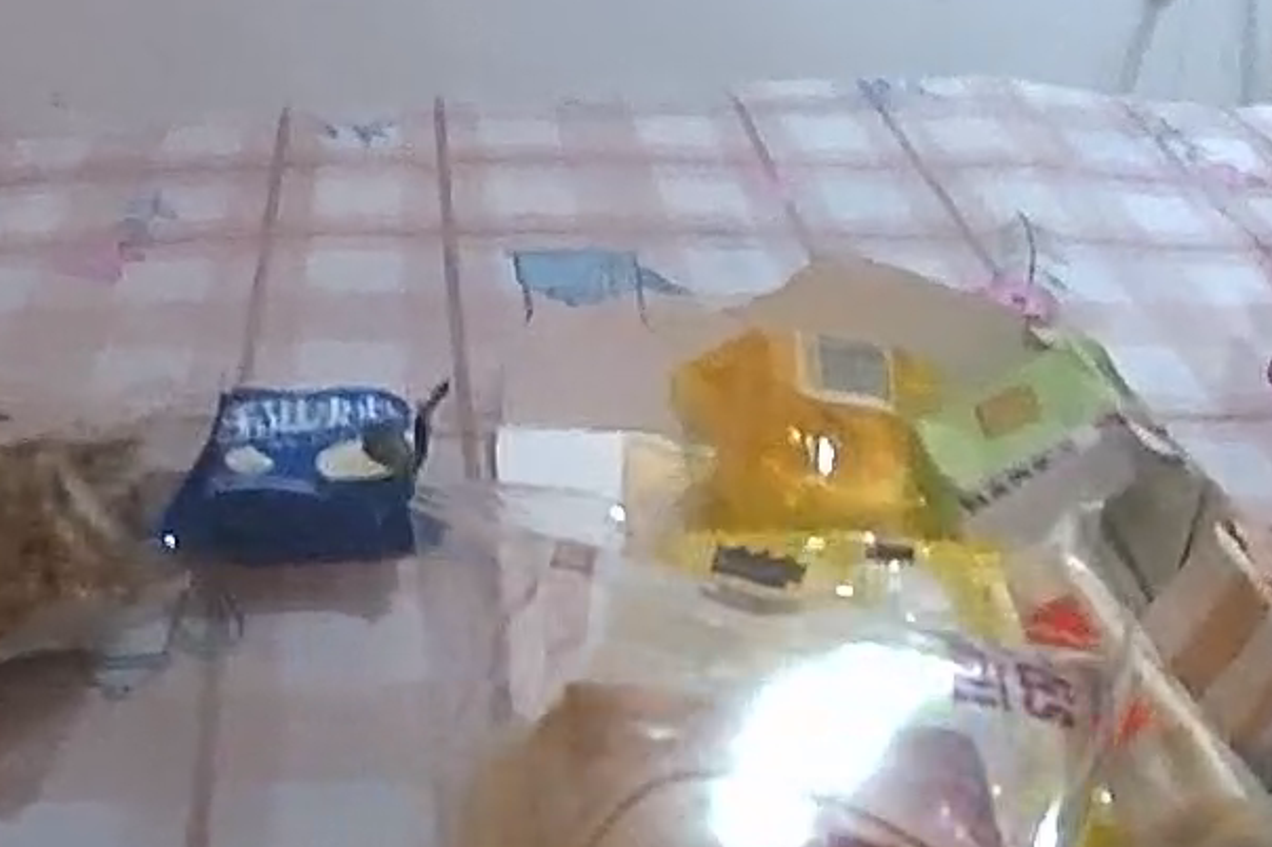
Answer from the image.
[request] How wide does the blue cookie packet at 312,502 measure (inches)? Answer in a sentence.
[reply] Width-wise, the blue cookie packet at 312,502 comes in at 2.3 in.
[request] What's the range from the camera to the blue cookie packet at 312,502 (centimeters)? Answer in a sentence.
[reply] The z-distance from the camera to the blue cookie packet at 312,502 is 36.0 cm.
